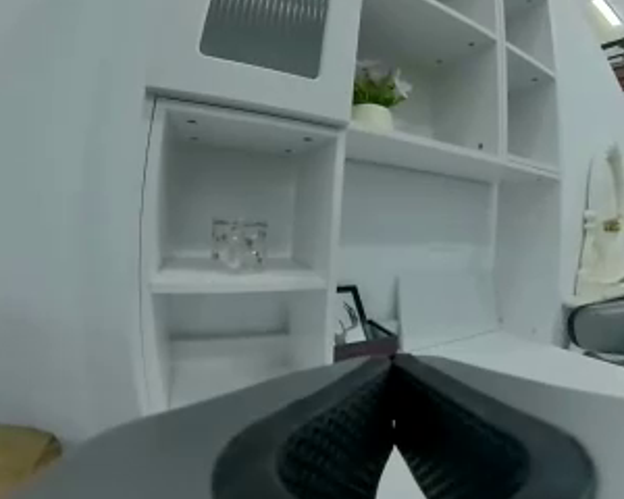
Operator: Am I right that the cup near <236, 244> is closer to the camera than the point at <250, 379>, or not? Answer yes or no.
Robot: Yes
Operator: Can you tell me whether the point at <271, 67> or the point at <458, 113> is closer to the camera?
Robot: The point at <271, 67>
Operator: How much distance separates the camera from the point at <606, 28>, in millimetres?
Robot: 2813 mm
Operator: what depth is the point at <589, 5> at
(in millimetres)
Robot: 2798 mm
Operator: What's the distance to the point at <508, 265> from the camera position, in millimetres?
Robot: 906 mm
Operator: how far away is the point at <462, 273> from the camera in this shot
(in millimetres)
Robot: 919 mm
